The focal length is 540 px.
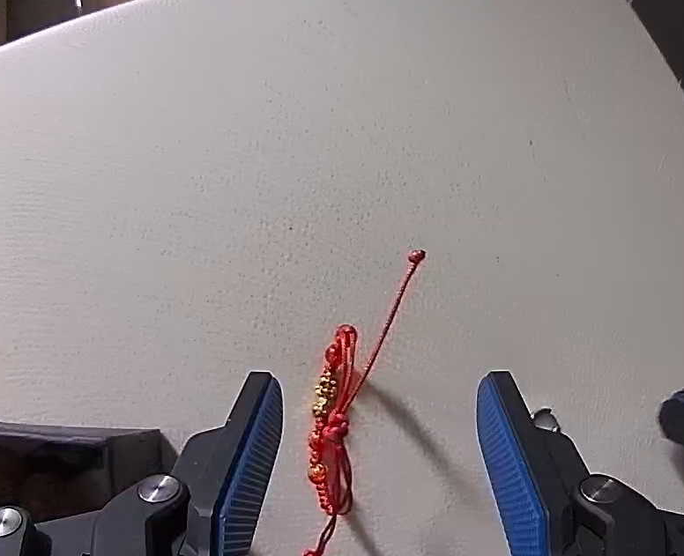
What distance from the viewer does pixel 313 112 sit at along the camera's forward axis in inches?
8.32

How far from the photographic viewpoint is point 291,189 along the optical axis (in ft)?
0.67

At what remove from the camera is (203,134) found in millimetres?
205

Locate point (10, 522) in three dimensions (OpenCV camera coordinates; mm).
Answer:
(-54, 40, 69)

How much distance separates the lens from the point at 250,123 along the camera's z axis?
208 mm

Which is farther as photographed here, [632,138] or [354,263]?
[632,138]

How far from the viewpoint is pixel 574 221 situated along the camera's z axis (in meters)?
0.21

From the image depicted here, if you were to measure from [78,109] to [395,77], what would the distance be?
0.447ft

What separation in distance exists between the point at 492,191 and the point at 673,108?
118mm

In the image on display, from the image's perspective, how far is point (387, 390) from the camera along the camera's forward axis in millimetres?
189

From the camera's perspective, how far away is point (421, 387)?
0.623ft

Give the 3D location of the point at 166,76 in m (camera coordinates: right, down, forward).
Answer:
(-0.075, -0.084, 0.210)

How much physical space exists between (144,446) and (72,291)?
0.07 m

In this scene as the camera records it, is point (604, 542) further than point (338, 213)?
No

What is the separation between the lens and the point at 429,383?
0.625 ft

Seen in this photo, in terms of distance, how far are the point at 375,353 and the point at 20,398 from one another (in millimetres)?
135

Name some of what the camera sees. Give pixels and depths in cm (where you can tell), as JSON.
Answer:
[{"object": "table", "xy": [197, 178], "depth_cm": 20.1}, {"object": "red bracelet", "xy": [335, 440]}]

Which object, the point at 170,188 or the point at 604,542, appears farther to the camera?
the point at 170,188
